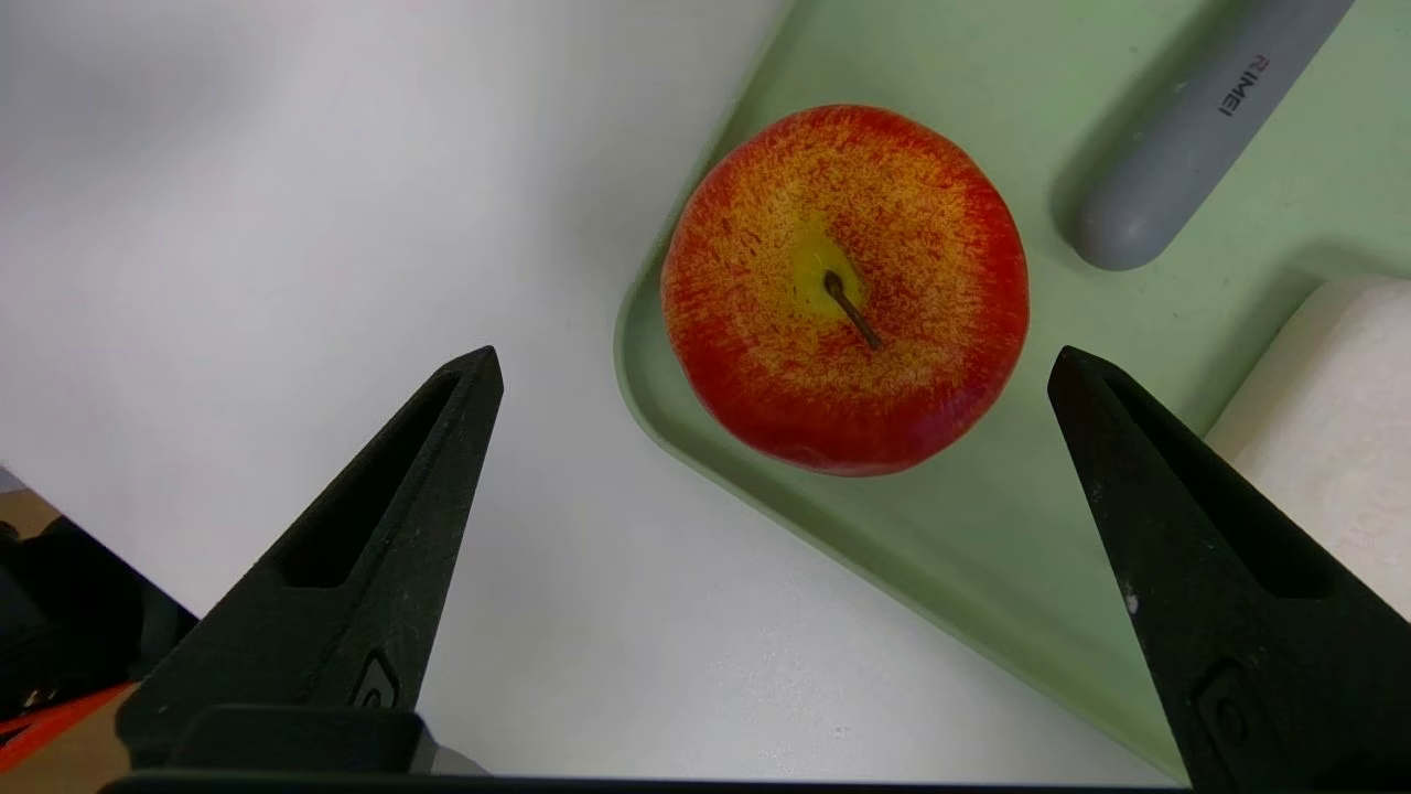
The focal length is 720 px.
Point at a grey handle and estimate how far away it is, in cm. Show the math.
Pixel: (1185, 133)
Edges: (1165, 87), (1244, 149)
Apparent size = √((1244 - 1165)² + (149 - 87)²) = 100 px
Actual size ≈ 2.2 cm
Depth = focal length × actual size / apparent size = 720 × 2.2 / 100 = 15.8 cm
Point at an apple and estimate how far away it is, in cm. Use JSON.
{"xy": [846, 290], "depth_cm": 14.3}
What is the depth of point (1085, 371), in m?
0.11
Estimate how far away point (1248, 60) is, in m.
0.16
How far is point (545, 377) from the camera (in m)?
0.23
